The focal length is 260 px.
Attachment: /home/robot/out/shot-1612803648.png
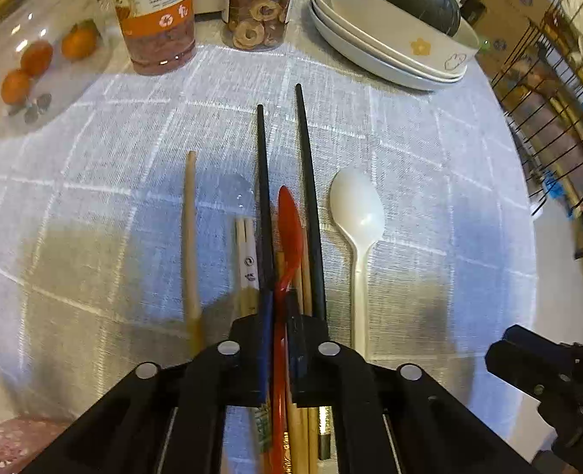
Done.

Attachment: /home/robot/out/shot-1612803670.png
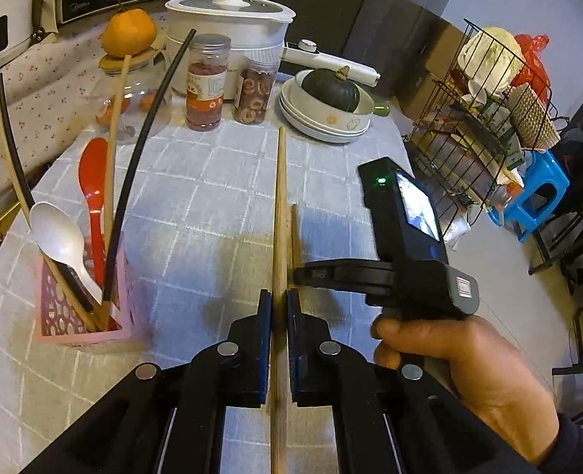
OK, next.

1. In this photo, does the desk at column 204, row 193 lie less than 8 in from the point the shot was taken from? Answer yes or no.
no
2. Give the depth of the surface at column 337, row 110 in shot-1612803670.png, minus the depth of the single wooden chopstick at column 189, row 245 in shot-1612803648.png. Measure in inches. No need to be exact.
9
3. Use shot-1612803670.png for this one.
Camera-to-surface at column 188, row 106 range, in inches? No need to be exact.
13
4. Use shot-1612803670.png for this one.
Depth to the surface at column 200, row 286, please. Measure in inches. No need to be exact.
10
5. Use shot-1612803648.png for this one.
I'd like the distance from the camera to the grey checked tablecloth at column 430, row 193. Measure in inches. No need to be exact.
7
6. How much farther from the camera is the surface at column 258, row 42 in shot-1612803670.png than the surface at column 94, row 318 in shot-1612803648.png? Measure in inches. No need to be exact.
8
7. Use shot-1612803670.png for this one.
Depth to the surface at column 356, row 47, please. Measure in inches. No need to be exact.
22
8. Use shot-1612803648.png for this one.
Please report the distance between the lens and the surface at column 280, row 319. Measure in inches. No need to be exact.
4
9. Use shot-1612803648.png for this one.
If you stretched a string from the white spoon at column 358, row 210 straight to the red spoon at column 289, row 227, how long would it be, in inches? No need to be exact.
2
